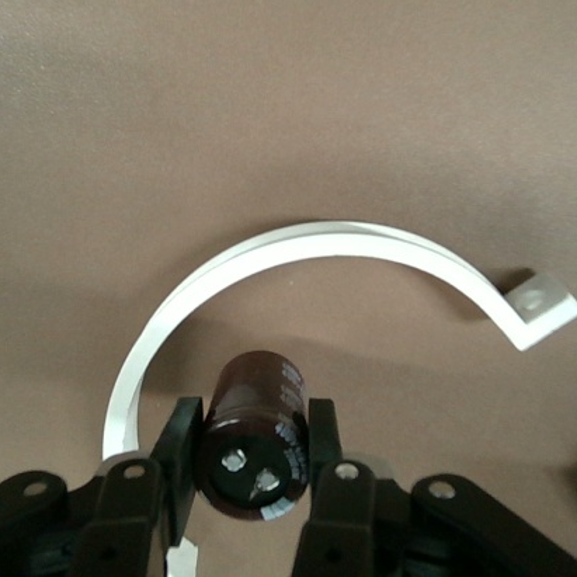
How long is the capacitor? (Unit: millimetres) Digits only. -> 50
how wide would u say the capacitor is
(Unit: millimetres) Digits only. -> 27
